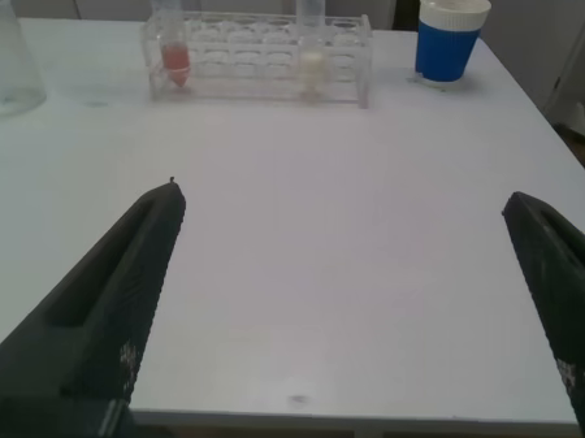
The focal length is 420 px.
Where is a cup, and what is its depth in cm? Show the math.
Pixel: (455, 9)
Opposite edges: (419, 37), (474, 41)
Size in the image = √((474 − 419)² + (41 − 37)²) = 55 px
Physical size ≈ 6.1 cm
Distance = focal length × physical size ÷ size in the image = 420 × 6.1 ÷ 55 = 46.6 cm
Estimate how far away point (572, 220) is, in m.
0.343
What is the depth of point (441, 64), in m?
0.490
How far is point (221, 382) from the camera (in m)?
0.236
